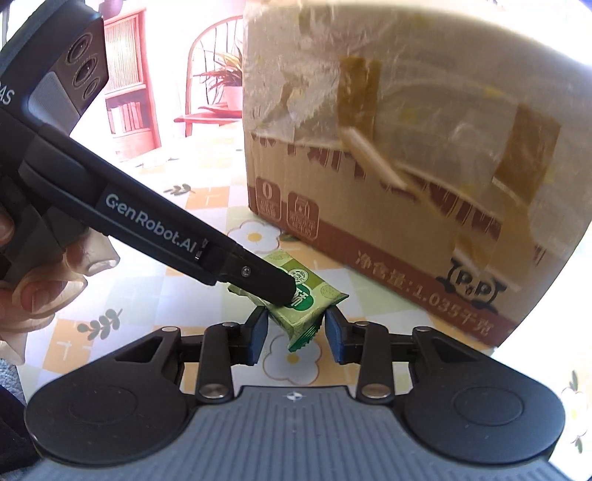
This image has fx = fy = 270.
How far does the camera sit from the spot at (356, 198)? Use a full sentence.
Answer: The camera is separated from the spot at (356, 198) by 20.3 centimeters.
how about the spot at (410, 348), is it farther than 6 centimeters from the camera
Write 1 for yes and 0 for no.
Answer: 1
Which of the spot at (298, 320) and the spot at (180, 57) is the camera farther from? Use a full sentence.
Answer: Between the spot at (298, 320) and the spot at (180, 57), the greater distance from the camera belongs to the spot at (180, 57).
